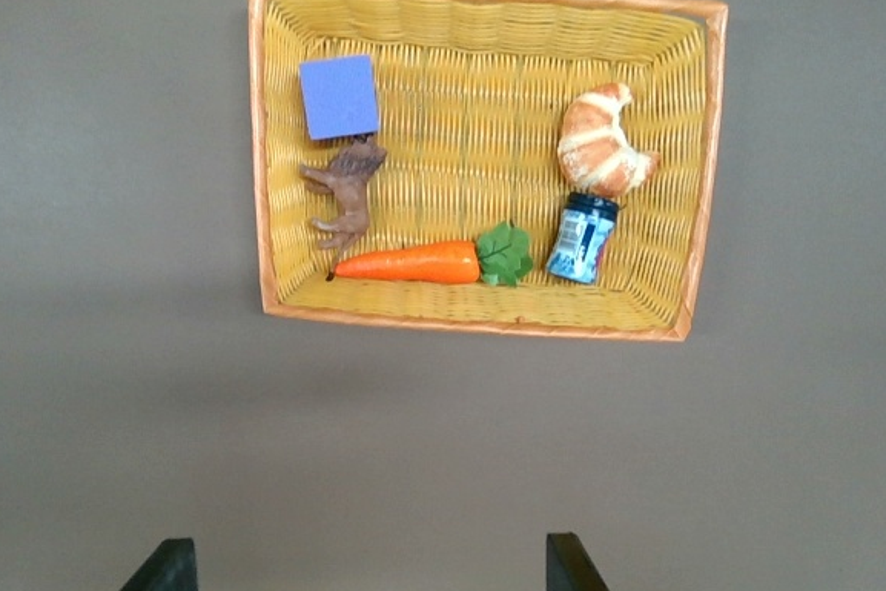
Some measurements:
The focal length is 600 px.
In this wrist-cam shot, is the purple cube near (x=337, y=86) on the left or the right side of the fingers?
Left.
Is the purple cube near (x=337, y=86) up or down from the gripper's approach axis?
Up.
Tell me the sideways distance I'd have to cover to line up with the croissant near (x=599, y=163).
Right 0.178 metres.
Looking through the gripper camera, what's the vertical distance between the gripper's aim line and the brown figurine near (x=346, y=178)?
Up 0.151 metres.
